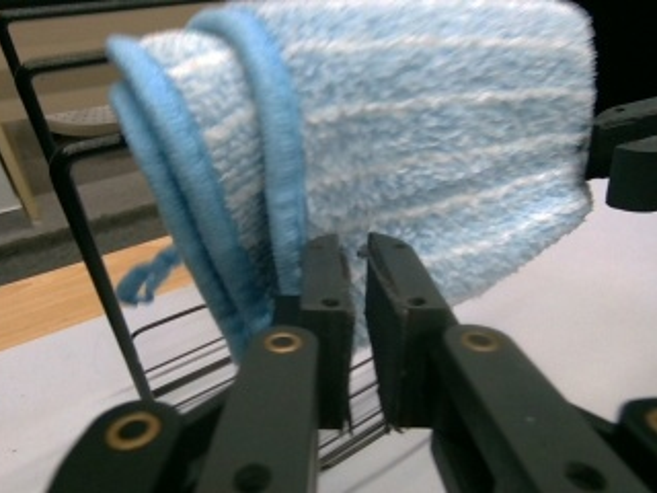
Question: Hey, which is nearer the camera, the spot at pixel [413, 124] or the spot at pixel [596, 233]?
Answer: The spot at pixel [413, 124] is closer.

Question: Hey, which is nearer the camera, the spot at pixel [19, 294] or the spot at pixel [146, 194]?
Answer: The spot at pixel [19, 294] is closer.

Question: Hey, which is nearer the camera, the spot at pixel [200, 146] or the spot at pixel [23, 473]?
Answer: The spot at pixel [200, 146] is closer.

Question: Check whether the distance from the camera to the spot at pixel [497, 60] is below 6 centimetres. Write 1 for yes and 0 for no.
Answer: 0

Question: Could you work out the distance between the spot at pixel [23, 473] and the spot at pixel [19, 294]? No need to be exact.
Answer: ~19 centimetres

